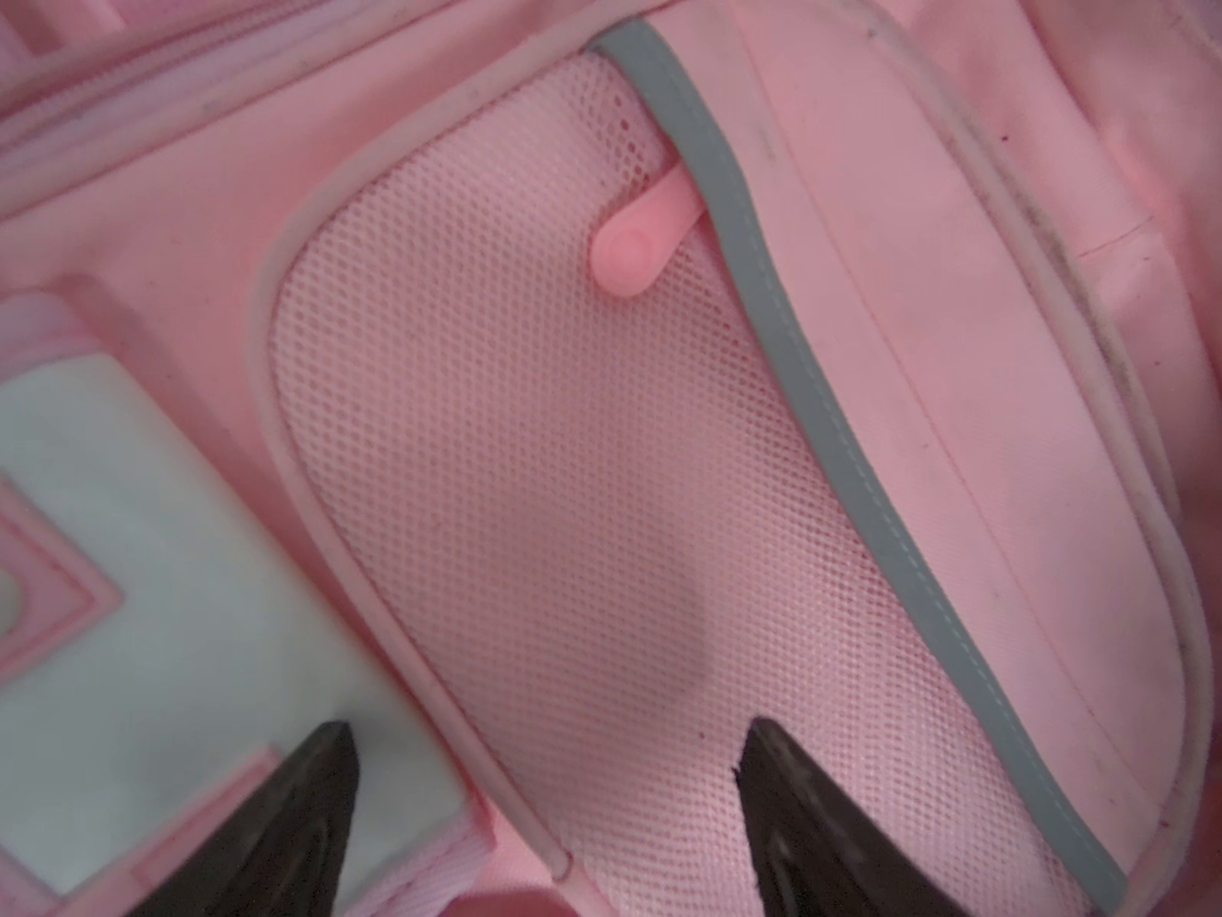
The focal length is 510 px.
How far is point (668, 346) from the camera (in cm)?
10.9
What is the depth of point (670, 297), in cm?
10.8
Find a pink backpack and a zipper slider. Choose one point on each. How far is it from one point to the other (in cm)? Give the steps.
Pink backpack: at (547, 390), depth ≈ 10.3 cm
Zipper slider: at (635, 243), depth ≈ 10.0 cm
Difference across the image ≈ 3.1 cm
Depth difference = 10.3 - 10.0 = 0.3 cm
Straight-line distance = sqrt(difference across the image^2 + depth difference^2) = sqrt(3.1^2 + 0.3^2) = 3.1 cm
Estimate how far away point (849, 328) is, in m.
0.11
